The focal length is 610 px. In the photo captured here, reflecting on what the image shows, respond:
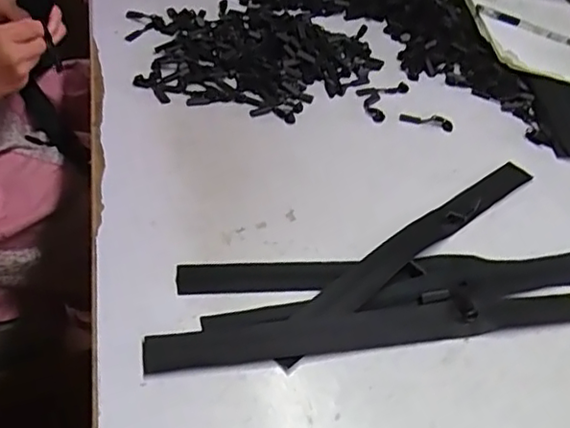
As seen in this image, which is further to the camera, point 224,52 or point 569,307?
point 224,52

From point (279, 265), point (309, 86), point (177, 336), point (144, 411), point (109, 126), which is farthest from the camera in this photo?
point (309, 86)

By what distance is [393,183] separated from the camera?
58.5 cm

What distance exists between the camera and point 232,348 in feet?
1.434

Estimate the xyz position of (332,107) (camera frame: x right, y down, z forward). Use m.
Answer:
(0.053, -0.120, 0.680)

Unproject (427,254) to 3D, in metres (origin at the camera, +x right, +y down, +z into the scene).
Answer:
(0.122, 0.035, 0.522)

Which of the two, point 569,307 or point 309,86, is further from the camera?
point 309,86

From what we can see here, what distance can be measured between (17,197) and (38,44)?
17.5 centimetres

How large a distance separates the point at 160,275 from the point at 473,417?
25.1cm

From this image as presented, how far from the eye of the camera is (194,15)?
2.580 feet

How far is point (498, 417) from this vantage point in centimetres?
42.5

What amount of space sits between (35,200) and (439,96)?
0.486 meters

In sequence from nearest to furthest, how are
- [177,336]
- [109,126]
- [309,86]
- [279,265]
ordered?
1. [177,336]
2. [279,265]
3. [109,126]
4. [309,86]

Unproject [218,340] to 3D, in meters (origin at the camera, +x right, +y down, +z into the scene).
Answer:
(-0.048, 0.092, 0.442)

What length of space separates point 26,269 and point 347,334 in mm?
449

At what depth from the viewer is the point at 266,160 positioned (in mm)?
594

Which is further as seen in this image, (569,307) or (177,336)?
(569,307)

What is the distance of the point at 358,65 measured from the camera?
28.99 inches

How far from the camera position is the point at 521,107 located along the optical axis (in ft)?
2.343

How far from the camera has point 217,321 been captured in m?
0.454

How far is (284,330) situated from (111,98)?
33.0 centimetres

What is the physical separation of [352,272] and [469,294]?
95 millimetres

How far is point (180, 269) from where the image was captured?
0.483 meters
